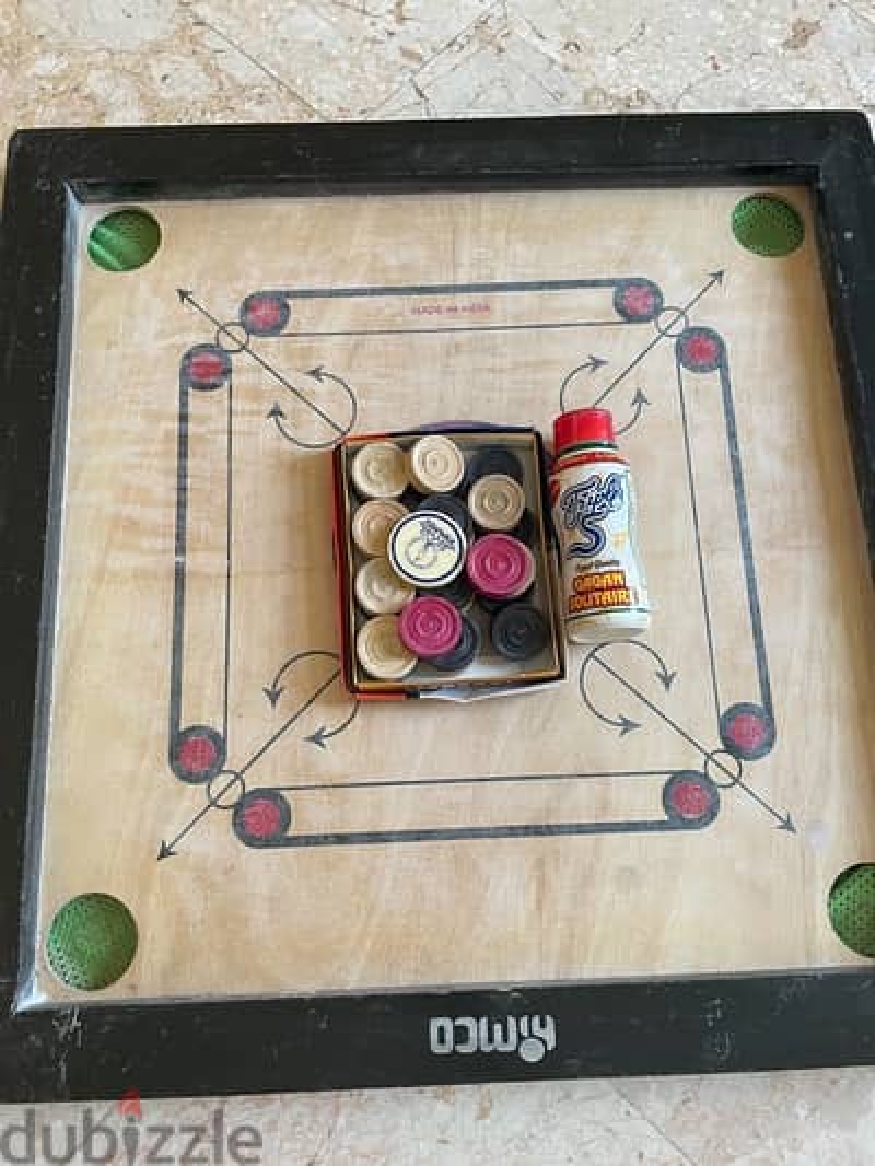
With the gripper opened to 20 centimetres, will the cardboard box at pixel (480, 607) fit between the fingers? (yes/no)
Yes.

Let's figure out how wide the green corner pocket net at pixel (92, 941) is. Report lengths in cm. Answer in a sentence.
That'd be about 5.0 centimetres.

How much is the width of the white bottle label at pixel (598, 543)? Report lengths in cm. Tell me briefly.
Something like 3.8 centimetres.

